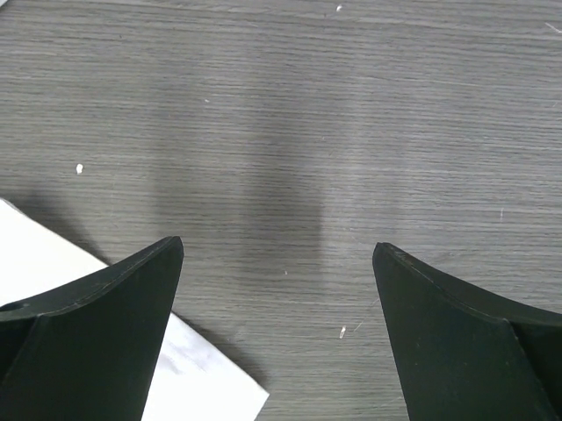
[INFO] measured depth of the shirt at (206, 381): 0.202 meters
[INFO] distance camera to the grey wood-grain table at (351, 132): 0.203 meters
[INFO] the grey wood-grain table at (351, 132) ↔ the shirt at (206, 381) distance: 0.171 meters
